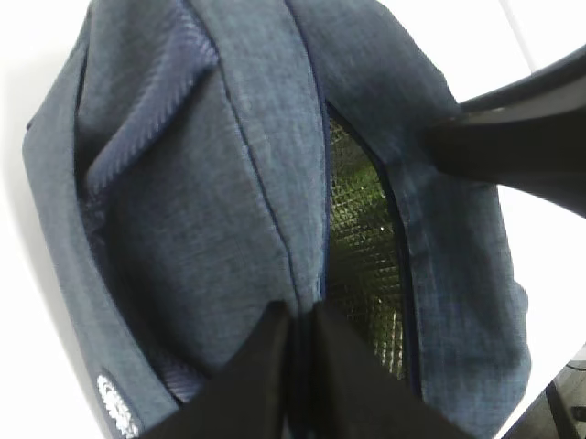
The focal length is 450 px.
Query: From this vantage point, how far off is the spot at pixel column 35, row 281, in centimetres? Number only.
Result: 26.8
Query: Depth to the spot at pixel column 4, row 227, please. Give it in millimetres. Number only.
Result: 267
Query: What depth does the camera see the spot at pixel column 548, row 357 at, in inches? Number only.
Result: 17.3
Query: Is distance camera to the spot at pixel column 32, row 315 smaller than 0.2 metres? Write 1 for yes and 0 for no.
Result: 0
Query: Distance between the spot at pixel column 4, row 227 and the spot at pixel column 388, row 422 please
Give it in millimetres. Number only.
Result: 273
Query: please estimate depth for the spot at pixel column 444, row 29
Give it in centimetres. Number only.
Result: 53.1
